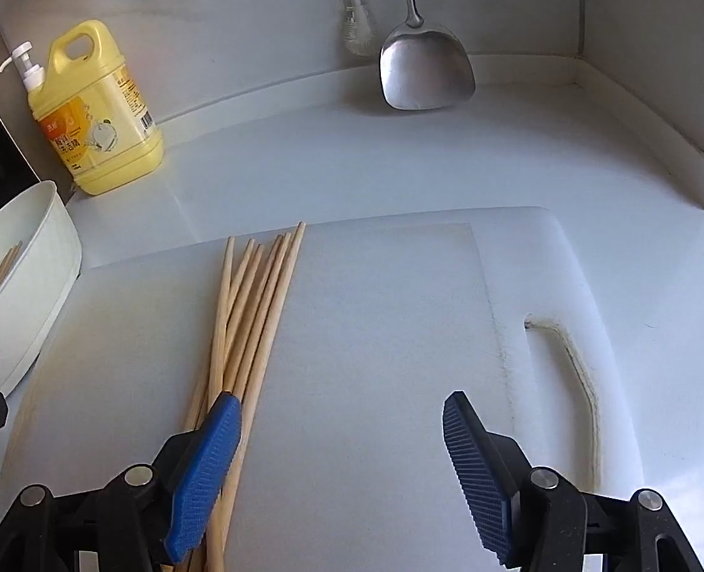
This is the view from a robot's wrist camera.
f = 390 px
Q1. what is distance of the spot at 280,502 to the camera
A: 27 cm
B: 14 cm
A1. B

Q2. what is distance of the spot at 319,569 to the camera
A: 3 cm
B: 12 cm
C: 6 cm
D: 26 cm
A2. B

Q3. what is distance of the spot at 440,98 to the camera
A: 35 cm
B: 9 cm
C: 5 cm
D: 18 cm
A3. A

Q4. what is distance of the spot at 249,423 to the camera
A: 12 cm
B: 17 cm
C: 6 cm
D: 8 cm
A4. B

